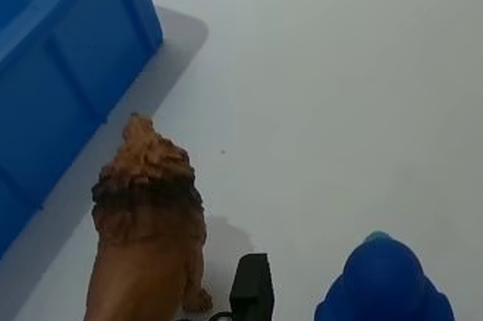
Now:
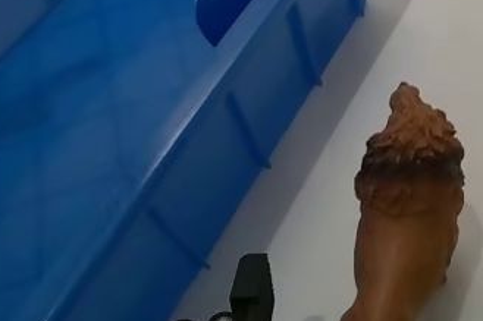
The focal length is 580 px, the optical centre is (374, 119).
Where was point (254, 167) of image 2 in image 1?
[24, 210]
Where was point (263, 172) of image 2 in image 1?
[36, 214]
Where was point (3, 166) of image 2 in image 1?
out of view
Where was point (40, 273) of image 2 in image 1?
out of view
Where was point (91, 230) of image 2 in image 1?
out of view
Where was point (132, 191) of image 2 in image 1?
out of view
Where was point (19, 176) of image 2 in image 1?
out of view
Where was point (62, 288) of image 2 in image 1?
out of view
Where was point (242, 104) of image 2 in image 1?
out of view
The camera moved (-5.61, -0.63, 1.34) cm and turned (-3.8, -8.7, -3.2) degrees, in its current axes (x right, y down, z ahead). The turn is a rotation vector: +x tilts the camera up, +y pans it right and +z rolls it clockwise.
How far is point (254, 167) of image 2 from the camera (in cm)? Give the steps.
Match in image 1: (24, 210)
Lens distortion: small
With the camera's turn undone = (24, 210) rotated by (3.8, 8.7, 3.2) degrees = (134, 150)
Shift in x = 134 - 254 = -120 px
Pixels from centre = 134 - 374 = -240 px
Depth = (focal length * move right - pixels from centre * move ahead) / shift = (580 * (-5.61) - (-240) * 1.34) / (-120) = (-3253.8 - (-321.6)) / (-120) = -2932.2 / (-120) = 24.4 cm
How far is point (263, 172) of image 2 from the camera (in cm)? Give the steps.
Match in image 1: (36, 214)
Lens distortion: small
With the camera's turn undone = (36, 214) rotated by (3.8, 8.7, 3.2) degrees = (144, 154)
Shift in x = 144 - 263 = -119 px
Pixels from centre = 144 - 374 = -230 px
Depth = (focal length * move right - pixels from centre * move ahead) / shift = (580 * (-5.61) - (-230) * 1.34) / (-119) = (-3253.8 - (-308.2)) / (-119) = -2945.6 / (-119) = 24.8 cm
